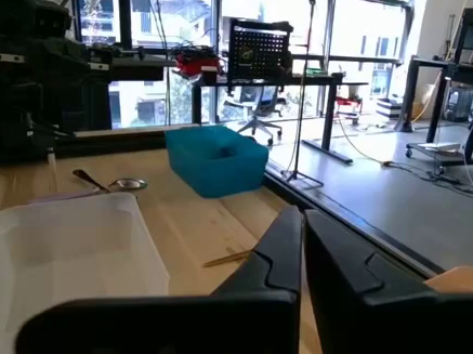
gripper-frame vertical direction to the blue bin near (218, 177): Down.
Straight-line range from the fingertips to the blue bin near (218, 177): 44.2 cm.
